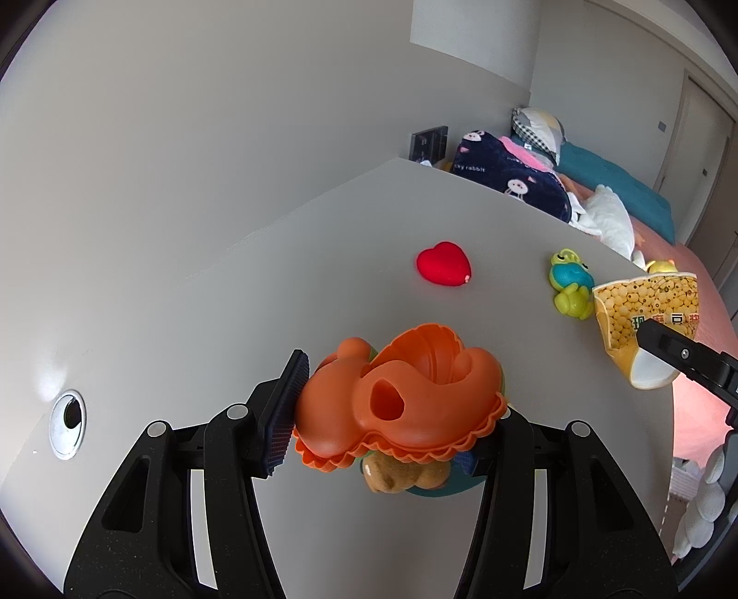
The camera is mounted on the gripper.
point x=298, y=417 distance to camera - 0.084 m.
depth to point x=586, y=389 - 0.171 m.
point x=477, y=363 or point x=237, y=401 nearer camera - Point x=477, y=363.
